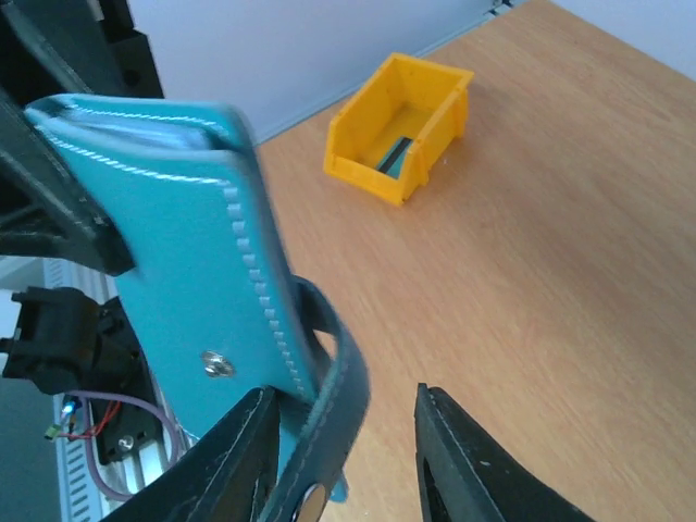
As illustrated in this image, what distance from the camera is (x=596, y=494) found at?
34.4 cm

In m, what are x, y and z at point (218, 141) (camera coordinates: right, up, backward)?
(-0.022, 0.020, -0.073)

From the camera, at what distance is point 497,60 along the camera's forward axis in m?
0.621

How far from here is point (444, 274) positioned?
47.2 centimetres

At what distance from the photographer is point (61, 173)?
0.092 m

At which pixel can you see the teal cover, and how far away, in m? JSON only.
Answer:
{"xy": [163, 250], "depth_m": 0.083}

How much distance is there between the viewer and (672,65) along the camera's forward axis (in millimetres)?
537

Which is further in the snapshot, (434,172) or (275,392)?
(434,172)

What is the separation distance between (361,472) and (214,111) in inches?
15.47

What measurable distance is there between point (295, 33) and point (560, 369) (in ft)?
1.824

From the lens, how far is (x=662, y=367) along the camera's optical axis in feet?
1.237

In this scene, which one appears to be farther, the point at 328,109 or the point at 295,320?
the point at 328,109

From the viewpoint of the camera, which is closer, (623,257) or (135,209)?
(135,209)

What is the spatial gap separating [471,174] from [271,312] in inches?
19.64

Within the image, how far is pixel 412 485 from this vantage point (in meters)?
0.378

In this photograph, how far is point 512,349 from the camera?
1.363 ft

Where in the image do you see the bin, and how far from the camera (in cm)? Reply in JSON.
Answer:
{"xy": [405, 120], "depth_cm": 59.8}

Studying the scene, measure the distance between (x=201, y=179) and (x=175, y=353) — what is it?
63mm

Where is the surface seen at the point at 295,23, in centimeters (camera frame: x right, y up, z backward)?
(-7.1, 33.5, -60.7)
